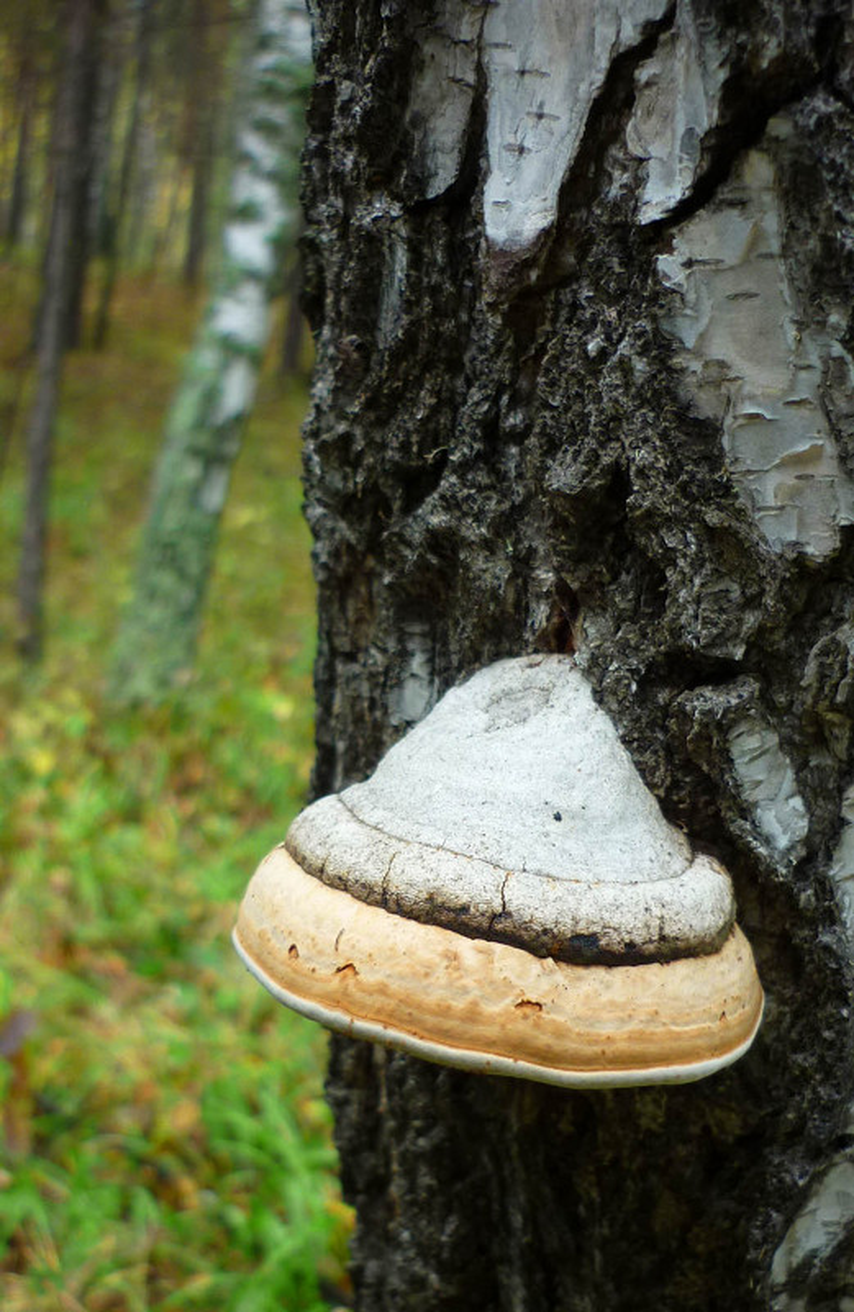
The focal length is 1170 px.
how wide would u say the tinder fungus cap seen at (510, 898) is
Tell me briefly.
Answer:
Around 135 millimeters across.
what is distance of the tinder fungus cap seen at (510, 898) to the camera
Answer in a sentence.
Answer:
The tinder fungus cap seen at (510, 898) sits about 317 millimeters away.
